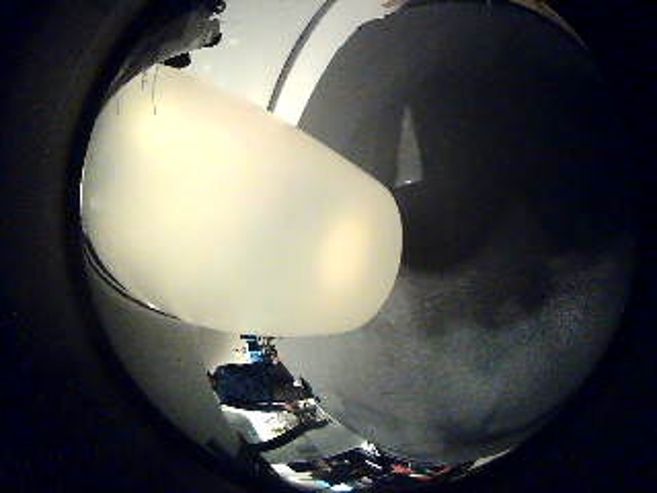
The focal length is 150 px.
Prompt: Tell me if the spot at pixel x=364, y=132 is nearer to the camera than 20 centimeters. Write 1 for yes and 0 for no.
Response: 1

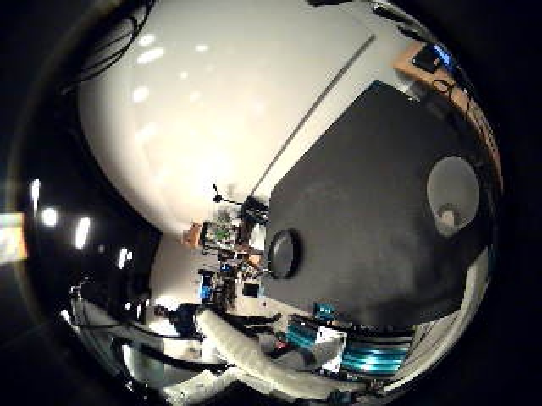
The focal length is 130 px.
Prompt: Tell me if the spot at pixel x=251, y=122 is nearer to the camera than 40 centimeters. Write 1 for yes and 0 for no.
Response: 0

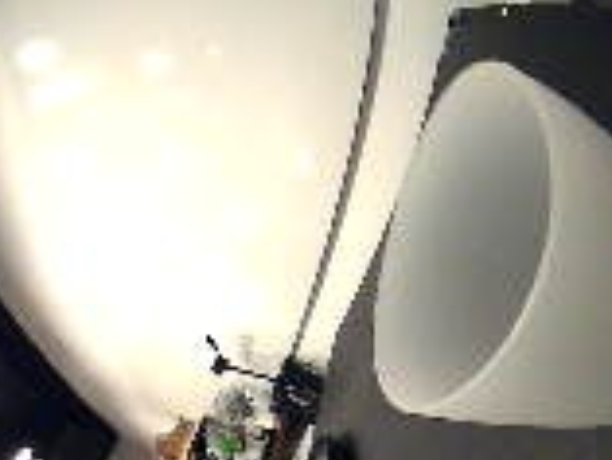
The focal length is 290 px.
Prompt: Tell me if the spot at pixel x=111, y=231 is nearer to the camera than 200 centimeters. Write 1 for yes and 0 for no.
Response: 1

